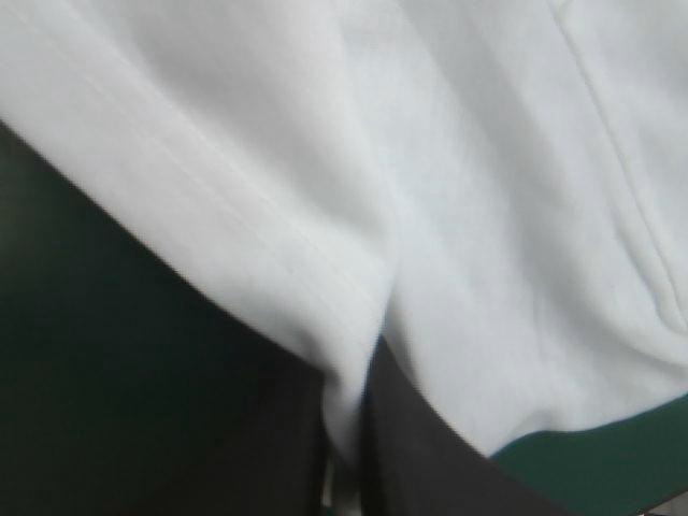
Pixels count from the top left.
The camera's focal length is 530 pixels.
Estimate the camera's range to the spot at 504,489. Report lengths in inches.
About 2.5 in from the camera.
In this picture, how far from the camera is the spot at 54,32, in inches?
Around 3.7 in.
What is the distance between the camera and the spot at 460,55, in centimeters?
Somewhere near 11.7 cm.
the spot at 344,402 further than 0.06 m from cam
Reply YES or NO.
YES.
